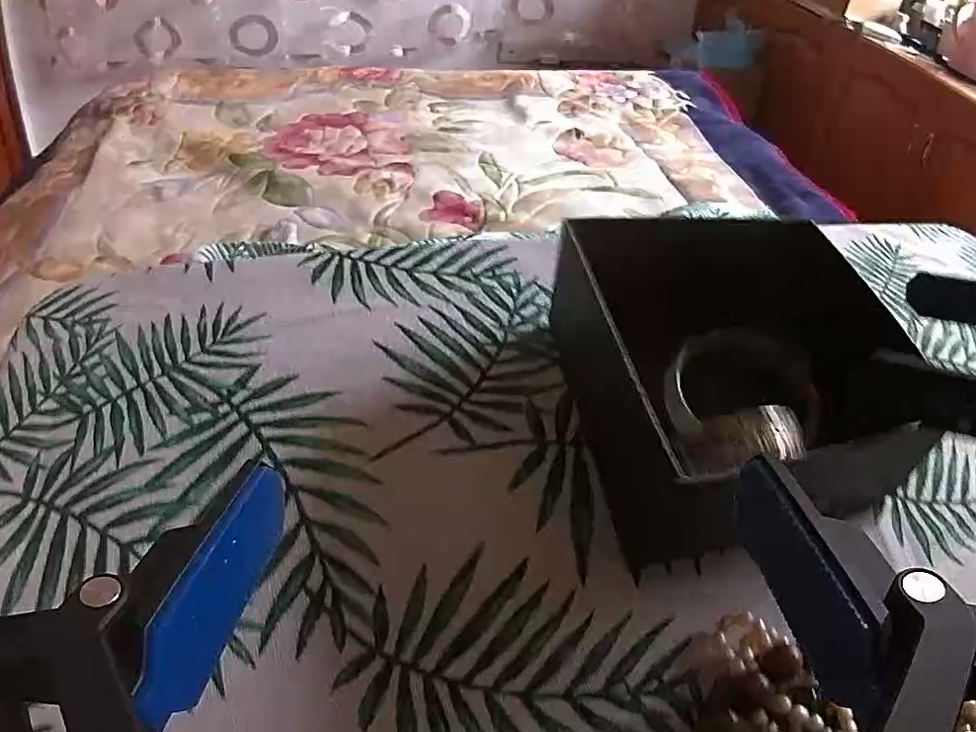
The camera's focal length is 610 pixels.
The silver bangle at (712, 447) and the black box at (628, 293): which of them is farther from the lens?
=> the black box
